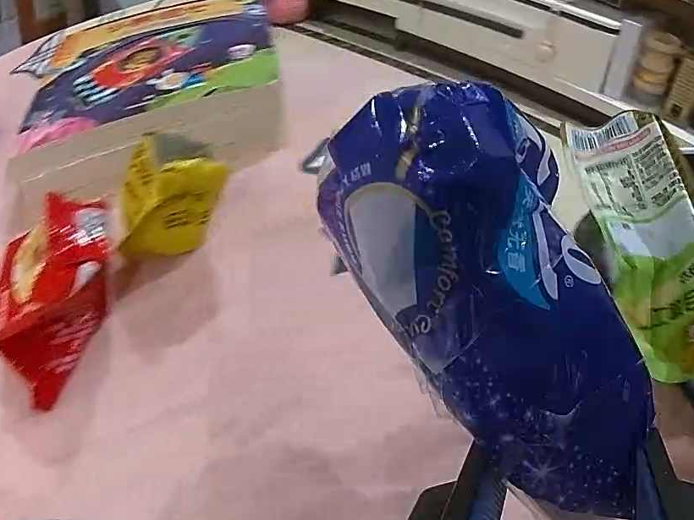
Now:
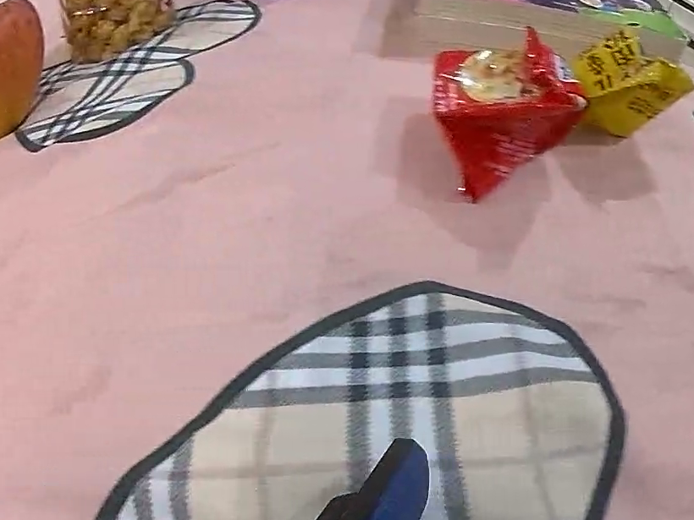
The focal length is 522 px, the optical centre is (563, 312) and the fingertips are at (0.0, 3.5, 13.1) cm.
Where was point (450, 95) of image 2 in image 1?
[1, 311]
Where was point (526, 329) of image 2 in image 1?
out of view
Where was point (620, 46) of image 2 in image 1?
[143, 163]
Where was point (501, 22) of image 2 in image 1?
[81, 157]
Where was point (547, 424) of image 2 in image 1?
out of view
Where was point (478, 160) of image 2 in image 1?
[37, 366]
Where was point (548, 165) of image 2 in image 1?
[113, 328]
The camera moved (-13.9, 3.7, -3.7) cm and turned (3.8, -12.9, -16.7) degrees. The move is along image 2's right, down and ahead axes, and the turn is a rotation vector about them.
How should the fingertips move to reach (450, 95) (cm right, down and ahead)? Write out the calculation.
Same point in image 1: (1, 311)
Lens distortion: too large to triangulate
Depth by eye ≈ 19.9 cm
Right of the camera ≈ -4.7 cm
Down from the camera ≈ -8.9 cm
Offset = (right, down, depth) - fingertips = (-4.7, -8.9, 19.9) - (0.0, 3.5, 13.1) = (-4.7, -12.4, 6.8) cm
If I closed now, would that point be between the fingertips? no
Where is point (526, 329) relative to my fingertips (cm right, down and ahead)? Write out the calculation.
Same point in image 1: out of view, so can't triangulate
Depth by eye ≈ 17.1 cm
Right of the camera = (x - centre x) * depth / focal length = (526 - 563) * 17.1 / 522 = -1.2 cm
Down from the camera = (y - centre y) * depth / focal length = (329 - 312) * 17.1 / 522 = 0.6 cm
Offset = (right, down, depth) - fingertips = (-1.2, 0.6, 17.1) - (0.0, 3.5, 13.1) = (-1.2, -2.9, 4.0) cm
If I closed now, would that point be between the fingertips? no
